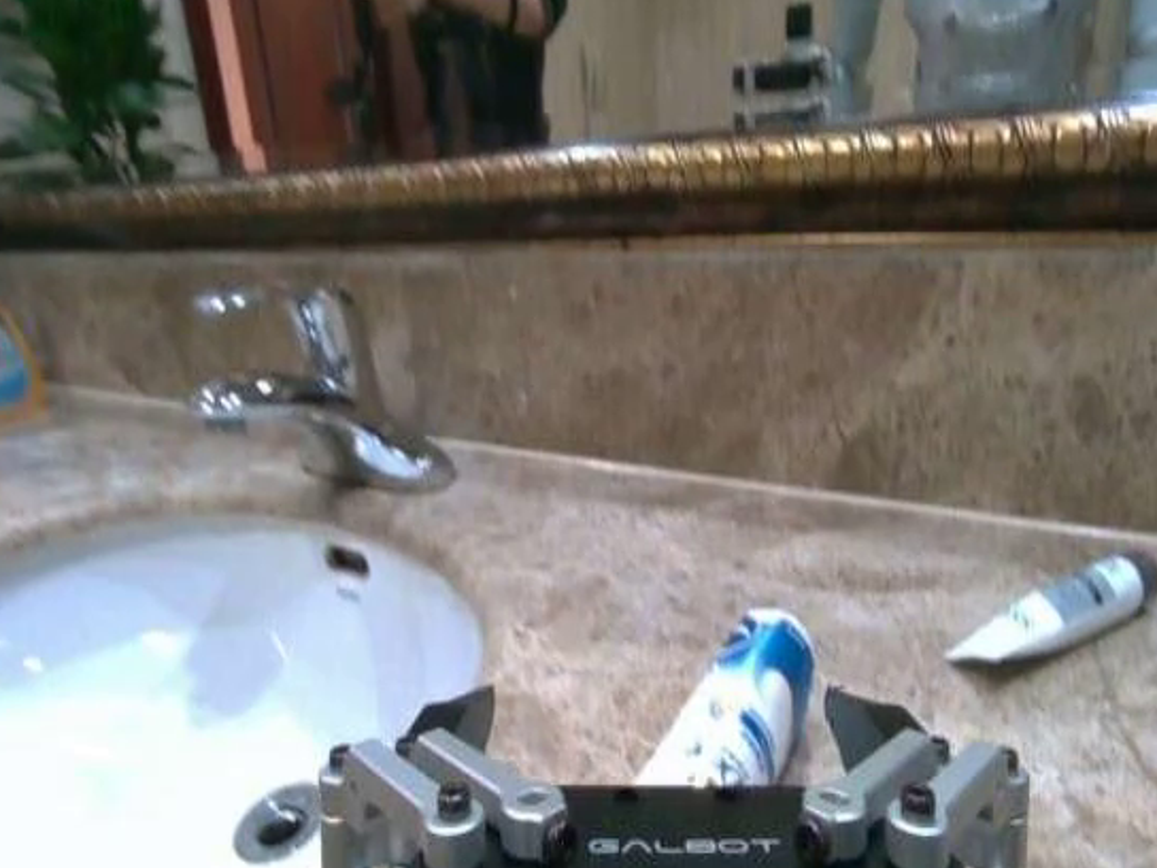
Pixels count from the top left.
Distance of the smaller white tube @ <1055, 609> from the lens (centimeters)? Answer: 31.8 cm
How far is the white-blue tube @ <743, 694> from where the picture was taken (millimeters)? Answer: 253 mm
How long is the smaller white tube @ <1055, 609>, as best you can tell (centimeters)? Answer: 10.8 cm
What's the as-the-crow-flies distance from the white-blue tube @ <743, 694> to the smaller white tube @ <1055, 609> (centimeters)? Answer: 16.9 cm
